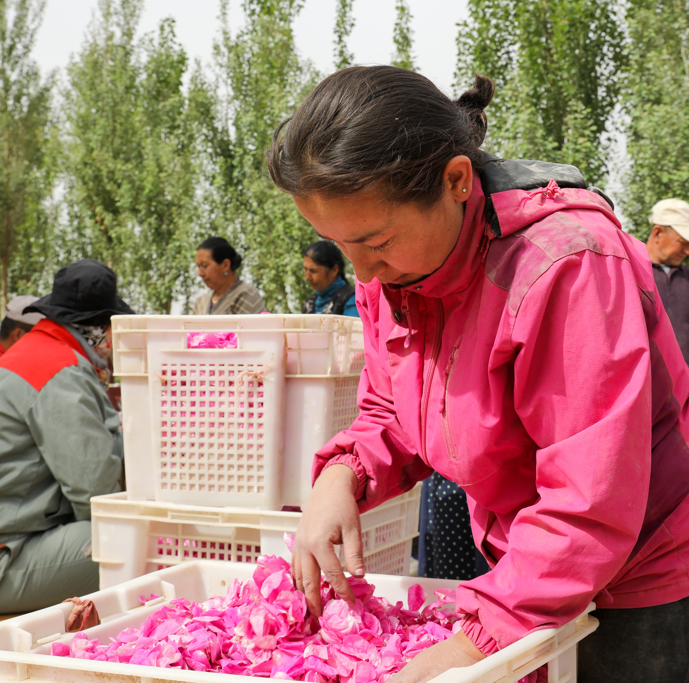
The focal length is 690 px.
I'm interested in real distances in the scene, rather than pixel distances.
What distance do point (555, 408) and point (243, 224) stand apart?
10.2 meters

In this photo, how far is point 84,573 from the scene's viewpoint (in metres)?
2.80

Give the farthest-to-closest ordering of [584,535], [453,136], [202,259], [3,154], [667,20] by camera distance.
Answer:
[3,154], [667,20], [202,259], [453,136], [584,535]

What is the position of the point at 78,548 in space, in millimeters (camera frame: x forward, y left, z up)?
(2762, 1072, -831)

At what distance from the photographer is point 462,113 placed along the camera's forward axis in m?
1.10

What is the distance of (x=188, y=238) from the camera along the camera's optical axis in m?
11.5

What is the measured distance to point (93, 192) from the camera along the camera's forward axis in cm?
1312

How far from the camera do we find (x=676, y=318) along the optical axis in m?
3.91

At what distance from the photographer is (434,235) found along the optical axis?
3.39 ft

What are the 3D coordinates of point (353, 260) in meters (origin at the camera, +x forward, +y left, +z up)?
(1.08, -0.01, 0.13)

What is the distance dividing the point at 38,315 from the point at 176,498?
1.54m

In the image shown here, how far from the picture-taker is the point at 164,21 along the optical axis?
13.4 m

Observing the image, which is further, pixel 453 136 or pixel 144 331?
pixel 144 331

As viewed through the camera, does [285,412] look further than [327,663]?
Yes

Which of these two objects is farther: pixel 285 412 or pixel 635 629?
pixel 285 412

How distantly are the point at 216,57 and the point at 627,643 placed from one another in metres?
12.1

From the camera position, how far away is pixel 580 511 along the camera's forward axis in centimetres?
87

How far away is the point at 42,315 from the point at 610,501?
9.19ft

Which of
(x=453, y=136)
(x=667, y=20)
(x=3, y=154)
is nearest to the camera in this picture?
(x=453, y=136)

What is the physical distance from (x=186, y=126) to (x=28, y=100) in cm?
618

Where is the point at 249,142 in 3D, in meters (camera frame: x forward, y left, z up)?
(11.06, 1.54, 3.20)

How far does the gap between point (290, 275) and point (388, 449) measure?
8706 millimetres

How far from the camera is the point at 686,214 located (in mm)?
3918
